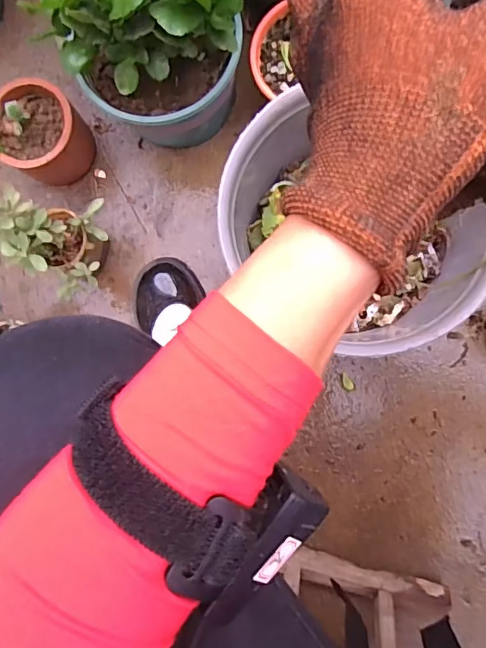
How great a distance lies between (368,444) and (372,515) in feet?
0.32

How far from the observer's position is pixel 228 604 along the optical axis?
228 mm

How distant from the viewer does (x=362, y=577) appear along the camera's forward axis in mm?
664

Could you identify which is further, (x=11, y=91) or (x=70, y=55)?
(x=11, y=91)

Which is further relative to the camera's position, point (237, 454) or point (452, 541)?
point (452, 541)

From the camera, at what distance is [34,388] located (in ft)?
0.73

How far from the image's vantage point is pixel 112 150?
0.74m

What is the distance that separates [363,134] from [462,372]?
23.76 inches

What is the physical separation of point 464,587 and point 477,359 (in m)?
0.31

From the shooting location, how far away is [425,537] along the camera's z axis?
68.8 cm

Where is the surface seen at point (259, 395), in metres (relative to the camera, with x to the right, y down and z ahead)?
(0.006, 0.024, 0.169)

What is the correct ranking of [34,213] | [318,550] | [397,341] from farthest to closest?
[318,550]
[34,213]
[397,341]

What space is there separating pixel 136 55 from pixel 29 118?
22.9cm

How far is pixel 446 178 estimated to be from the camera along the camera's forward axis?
0.519ft

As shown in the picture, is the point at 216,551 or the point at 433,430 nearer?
the point at 216,551

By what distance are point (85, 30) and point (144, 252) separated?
1.048ft

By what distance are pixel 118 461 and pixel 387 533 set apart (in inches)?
24.67

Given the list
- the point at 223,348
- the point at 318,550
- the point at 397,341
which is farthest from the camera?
the point at 318,550

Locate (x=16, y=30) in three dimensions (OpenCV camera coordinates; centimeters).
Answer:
(-35.6, -46.2, 75.4)

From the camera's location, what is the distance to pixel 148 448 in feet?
0.55

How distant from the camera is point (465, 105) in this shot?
0.15 m

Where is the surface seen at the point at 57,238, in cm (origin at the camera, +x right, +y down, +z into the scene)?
(-22.5, -10.4, 59.1)

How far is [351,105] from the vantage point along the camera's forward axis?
16.0 centimetres
